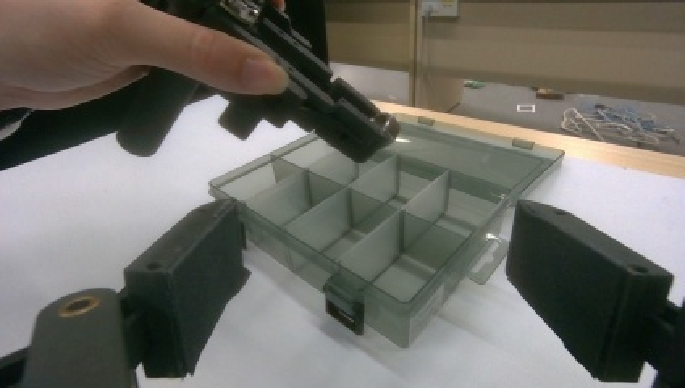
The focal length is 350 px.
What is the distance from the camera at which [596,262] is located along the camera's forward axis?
71 millimetres

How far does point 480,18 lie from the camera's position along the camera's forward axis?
56.97 inches

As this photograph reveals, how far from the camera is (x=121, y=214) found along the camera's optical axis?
1.096 feet

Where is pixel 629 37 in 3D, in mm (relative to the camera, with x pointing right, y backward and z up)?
(990, -1202, 538)

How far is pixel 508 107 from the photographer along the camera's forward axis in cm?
209.0

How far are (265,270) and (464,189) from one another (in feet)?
0.532

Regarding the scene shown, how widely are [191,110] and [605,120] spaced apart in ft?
6.752

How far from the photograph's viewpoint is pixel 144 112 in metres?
0.197

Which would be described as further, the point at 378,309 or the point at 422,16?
the point at 422,16

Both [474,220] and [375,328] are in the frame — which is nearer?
[375,328]

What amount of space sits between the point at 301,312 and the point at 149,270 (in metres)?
0.174

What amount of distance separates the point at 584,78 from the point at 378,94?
130.0cm

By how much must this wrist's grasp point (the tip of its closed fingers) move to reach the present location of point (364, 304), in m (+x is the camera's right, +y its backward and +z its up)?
(0.003, -0.078, -0.053)

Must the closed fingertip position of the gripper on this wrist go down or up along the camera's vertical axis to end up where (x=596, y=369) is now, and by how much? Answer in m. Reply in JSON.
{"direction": "down", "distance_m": 0.030}

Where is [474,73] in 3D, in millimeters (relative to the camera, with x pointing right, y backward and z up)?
(600, -1591, 548)

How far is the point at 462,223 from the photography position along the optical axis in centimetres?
28.1

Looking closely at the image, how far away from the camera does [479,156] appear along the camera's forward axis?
358 mm

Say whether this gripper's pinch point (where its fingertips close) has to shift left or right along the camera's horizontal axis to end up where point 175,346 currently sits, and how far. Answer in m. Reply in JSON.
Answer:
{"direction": "left", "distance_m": 0.040}

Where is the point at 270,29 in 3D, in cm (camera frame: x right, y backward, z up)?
(-3.8, -18.6, 8.7)

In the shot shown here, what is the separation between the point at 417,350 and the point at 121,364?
17.7 centimetres

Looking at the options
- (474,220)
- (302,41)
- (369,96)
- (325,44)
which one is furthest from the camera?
(369,96)

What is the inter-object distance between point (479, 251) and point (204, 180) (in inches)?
11.39

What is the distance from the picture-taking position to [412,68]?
172.9 centimetres

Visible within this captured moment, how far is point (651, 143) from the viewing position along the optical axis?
1.598 metres

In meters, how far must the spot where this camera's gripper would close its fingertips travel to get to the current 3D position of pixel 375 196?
0.187

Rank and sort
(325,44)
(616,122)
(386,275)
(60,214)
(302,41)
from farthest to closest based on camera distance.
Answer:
(616,122) → (325,44) → (60,214) → (386,275) → (302,41)

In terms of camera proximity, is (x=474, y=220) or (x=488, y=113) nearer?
(x=474, y=220)
